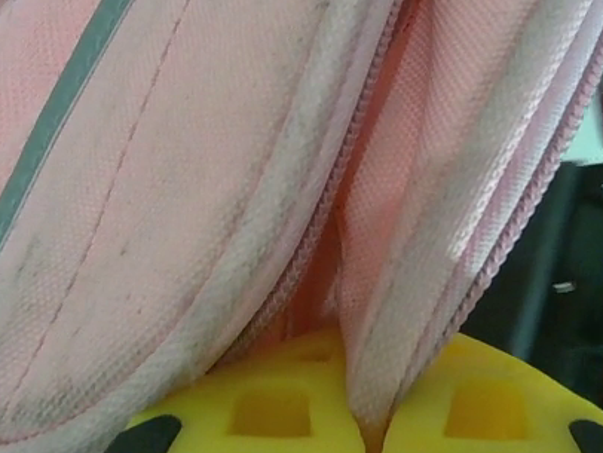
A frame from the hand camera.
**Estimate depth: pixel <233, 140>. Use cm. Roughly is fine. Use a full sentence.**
Pixel <233, 140> lies at roughly 7 cm from the camera.

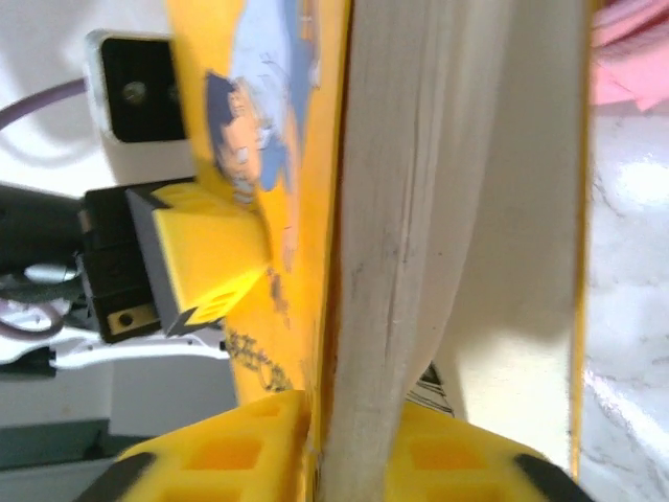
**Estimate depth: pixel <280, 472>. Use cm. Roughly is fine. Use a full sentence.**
Pixel <280, 472> lies at roughly 6 cm from the camera.

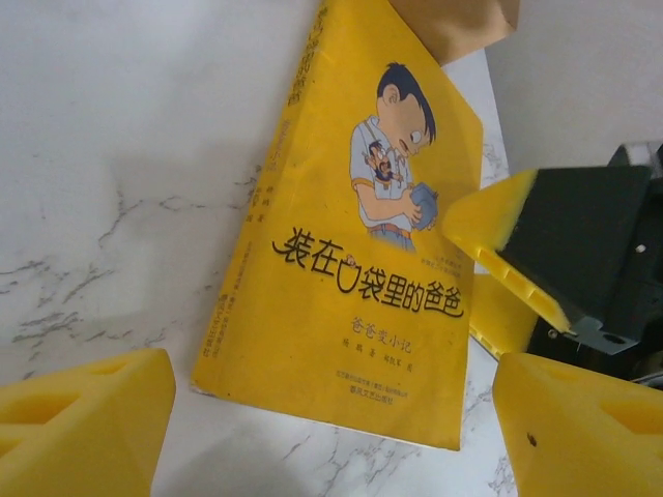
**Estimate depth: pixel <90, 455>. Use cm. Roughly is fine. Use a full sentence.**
Pixel <90, 455> lies at roughly 7 cm from the camera.

